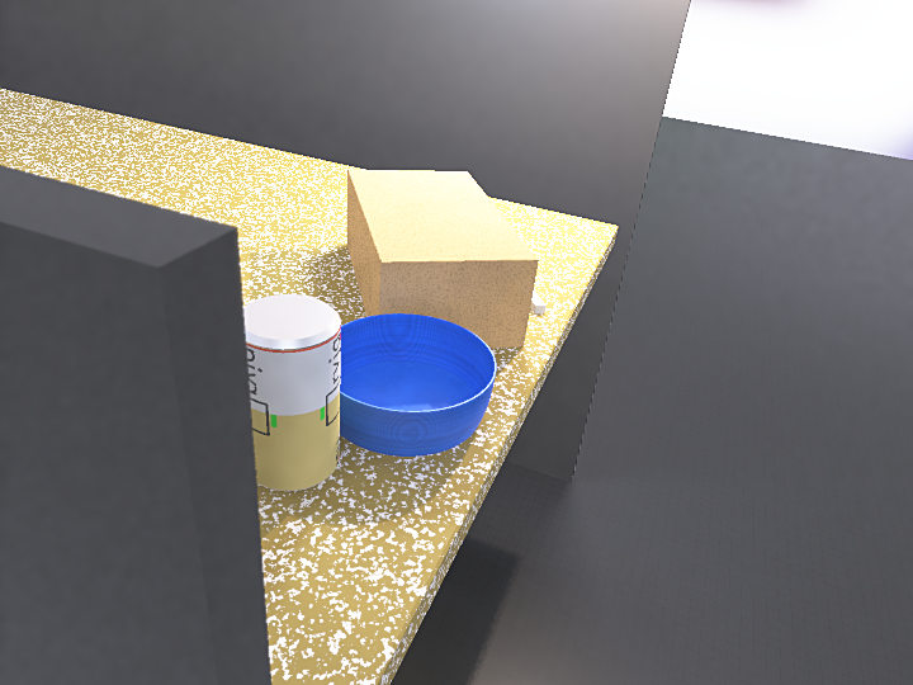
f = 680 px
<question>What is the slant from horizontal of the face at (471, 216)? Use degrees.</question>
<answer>0</answer>
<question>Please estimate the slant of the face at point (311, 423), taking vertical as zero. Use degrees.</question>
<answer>0</answer>
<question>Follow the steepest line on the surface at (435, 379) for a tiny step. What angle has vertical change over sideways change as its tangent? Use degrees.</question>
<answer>0</answer>
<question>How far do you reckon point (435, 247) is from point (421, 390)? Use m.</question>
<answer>0.130</answer>
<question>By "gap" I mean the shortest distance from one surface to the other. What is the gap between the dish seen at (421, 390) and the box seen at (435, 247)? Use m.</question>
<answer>0.007</answer>
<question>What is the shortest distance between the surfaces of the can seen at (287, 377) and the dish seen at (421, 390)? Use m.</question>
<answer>0.006</answer>
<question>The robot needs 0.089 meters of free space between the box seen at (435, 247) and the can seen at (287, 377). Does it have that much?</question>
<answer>yes</answer>
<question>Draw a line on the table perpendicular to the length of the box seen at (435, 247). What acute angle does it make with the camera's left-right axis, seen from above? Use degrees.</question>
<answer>18</answer>
